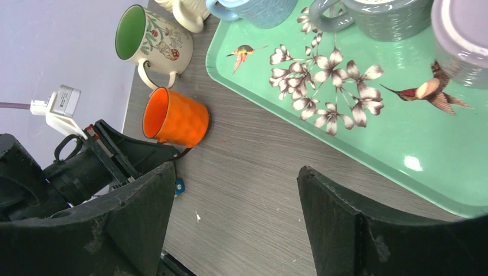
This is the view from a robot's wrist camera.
Would you need to slide right to line up with the green tray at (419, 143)?

Yes

Would a 86 cm advance of the TCP along its approach vector fall short of the cream mug at (190, 11)?

No

How far does the cream mug at (190, 11) sit to either side of the jaws, in cm? A rough figure will do.

9 cm left

How far forward must the end effector still travel before its fingertips draw even with the green tray, in cm? A rough figure will do.

About 9 cm

